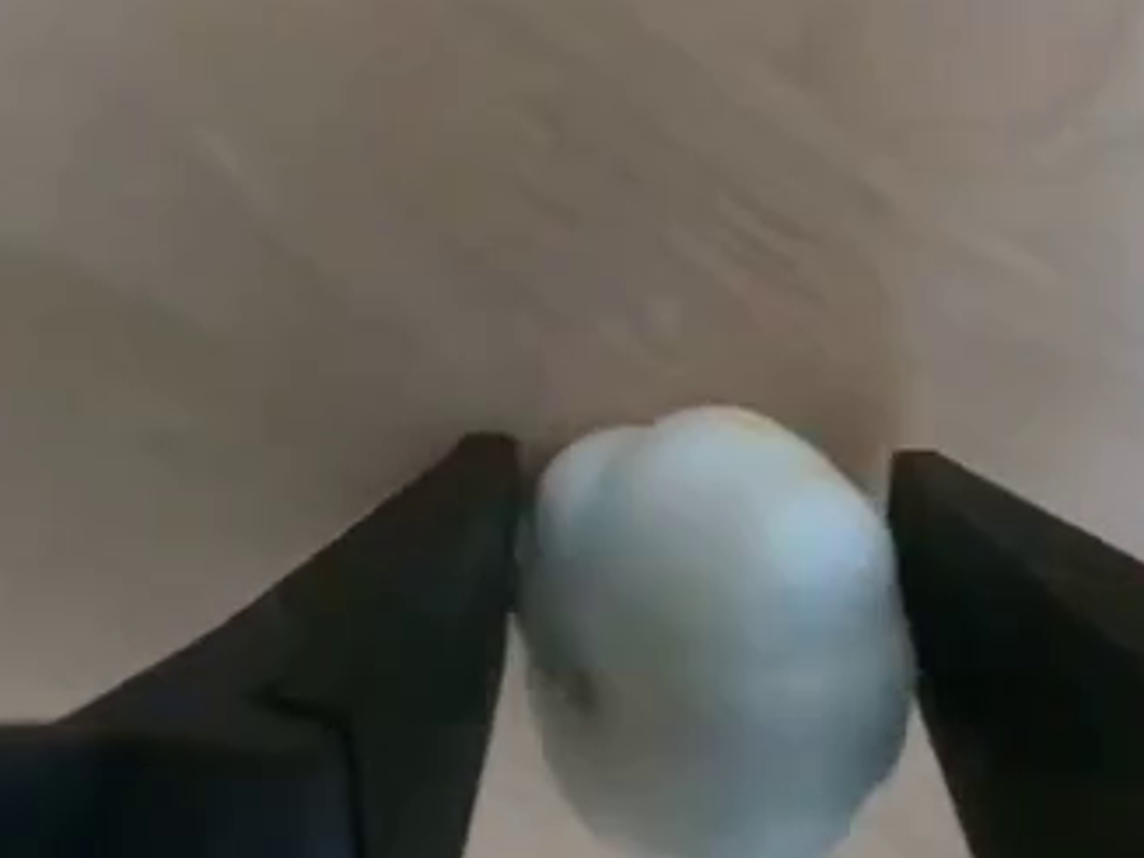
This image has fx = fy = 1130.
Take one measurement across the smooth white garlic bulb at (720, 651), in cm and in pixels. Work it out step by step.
Physical size ≈ 3.3 cm
Opposite edges: (534, 687), (902, 618)
Size in the image = √((902 - 534)² + (687 - 618)²) = 374 px
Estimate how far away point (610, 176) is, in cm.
9.1
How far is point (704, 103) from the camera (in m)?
0.088
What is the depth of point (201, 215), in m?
0.088
